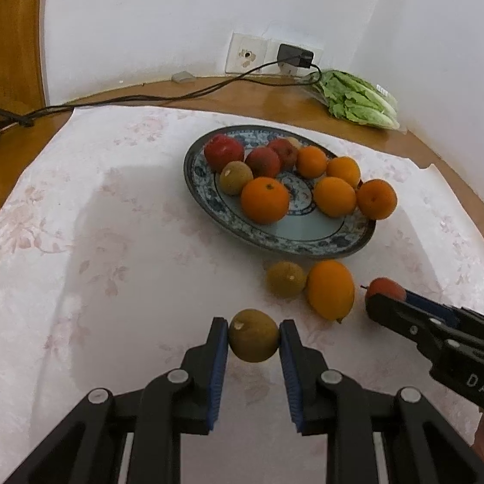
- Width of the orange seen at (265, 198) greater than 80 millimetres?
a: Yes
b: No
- b
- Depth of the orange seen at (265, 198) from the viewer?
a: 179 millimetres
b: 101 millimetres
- a
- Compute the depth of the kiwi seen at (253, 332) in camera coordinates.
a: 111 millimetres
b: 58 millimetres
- a
